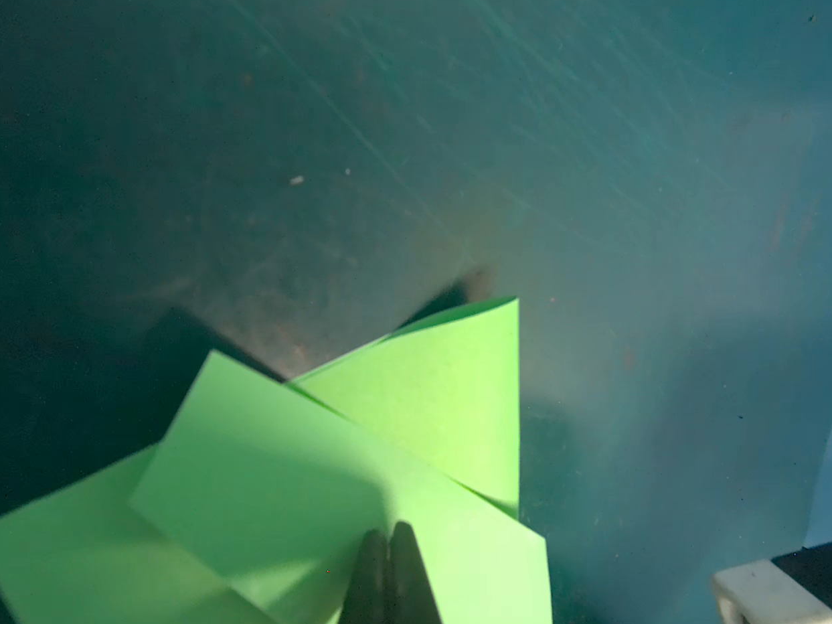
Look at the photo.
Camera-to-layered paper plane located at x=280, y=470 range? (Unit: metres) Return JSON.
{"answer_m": 0.07}

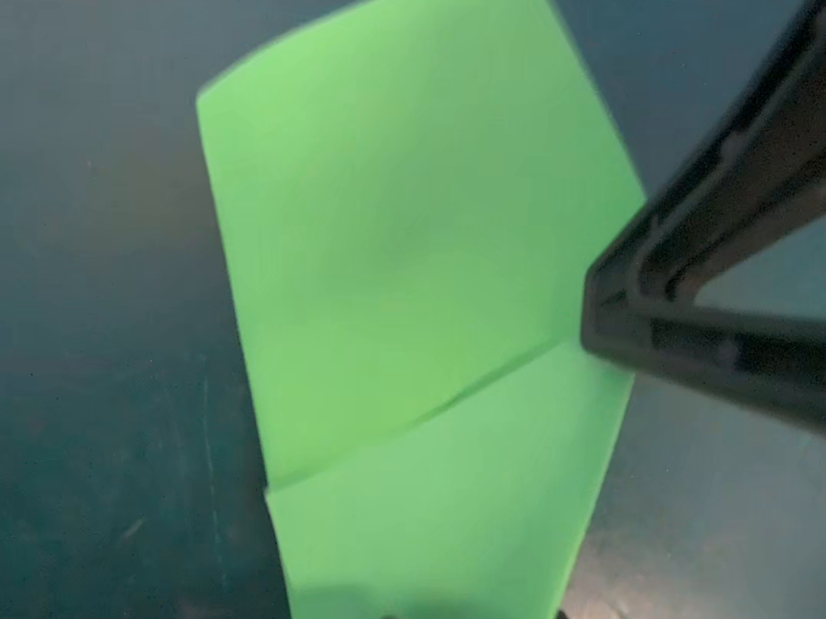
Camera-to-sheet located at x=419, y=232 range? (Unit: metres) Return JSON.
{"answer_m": 0.14}

